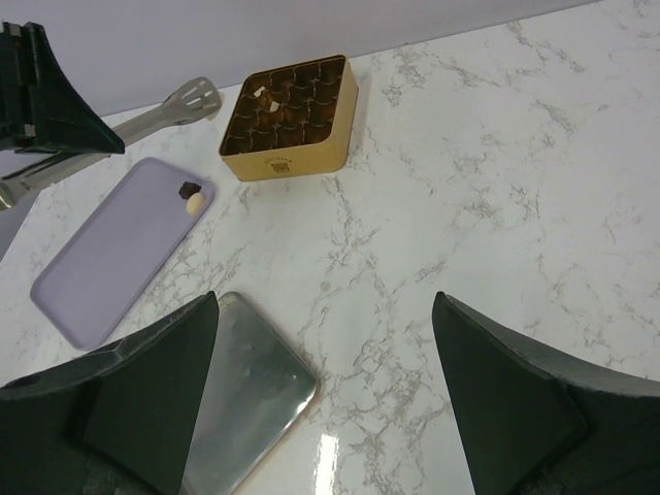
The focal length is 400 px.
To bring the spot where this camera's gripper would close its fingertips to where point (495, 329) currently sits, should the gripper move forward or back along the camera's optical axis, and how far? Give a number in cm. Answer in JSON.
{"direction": "back", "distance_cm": 4.4}

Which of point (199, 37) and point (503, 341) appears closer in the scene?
point (503, 341)

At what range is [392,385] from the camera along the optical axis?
40.1cm

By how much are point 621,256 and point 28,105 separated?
547mm

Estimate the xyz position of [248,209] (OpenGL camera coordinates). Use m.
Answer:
(-0.117, 0.056, -0.590)

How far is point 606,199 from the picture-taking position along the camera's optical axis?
16.43 inches

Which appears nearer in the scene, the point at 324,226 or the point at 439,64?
the point at 324,226

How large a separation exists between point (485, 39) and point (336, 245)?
15.42 inches

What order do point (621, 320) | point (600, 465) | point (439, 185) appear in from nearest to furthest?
point (600, 465), point (621, 320), point (439, 185)

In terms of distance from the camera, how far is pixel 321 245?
514 millimetres

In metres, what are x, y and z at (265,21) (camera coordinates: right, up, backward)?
(-0.104, 0.377, -0.663)

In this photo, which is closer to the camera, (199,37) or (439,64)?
(439,64)

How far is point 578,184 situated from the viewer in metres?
0.436

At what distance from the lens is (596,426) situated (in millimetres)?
59

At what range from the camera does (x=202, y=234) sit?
59.8 cm

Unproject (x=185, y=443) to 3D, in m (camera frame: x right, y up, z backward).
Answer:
(-0.042, -0.057, -0.117)

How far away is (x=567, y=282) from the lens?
1.283ft

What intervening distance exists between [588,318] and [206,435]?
1.335ft

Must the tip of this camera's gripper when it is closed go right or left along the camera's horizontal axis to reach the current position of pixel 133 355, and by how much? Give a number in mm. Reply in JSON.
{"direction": "left", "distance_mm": 42}

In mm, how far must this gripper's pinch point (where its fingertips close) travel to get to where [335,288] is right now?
329

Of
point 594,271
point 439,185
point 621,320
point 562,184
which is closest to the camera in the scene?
point 621,320

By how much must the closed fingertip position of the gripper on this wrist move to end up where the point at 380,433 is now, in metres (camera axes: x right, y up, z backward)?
(0.051, -0.156, -0.235)

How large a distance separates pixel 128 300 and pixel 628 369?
599mm

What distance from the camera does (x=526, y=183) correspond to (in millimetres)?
458

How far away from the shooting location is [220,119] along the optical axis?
728 millimetres

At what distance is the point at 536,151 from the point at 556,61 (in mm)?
155

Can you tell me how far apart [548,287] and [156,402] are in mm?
395
